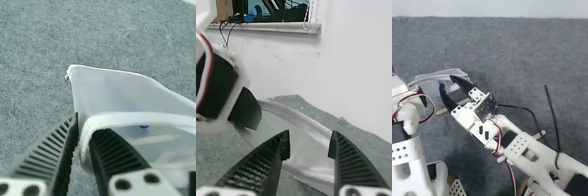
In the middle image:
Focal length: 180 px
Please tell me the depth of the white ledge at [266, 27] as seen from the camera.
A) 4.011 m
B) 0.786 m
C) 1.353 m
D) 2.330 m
B
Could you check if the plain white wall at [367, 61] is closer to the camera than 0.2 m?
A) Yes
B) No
B
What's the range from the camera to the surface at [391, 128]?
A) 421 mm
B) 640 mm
A
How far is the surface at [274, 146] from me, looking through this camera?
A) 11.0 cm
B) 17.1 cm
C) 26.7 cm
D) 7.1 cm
A
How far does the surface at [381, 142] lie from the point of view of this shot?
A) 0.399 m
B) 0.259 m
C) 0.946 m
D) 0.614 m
A
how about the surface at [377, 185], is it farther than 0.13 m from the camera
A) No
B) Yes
A
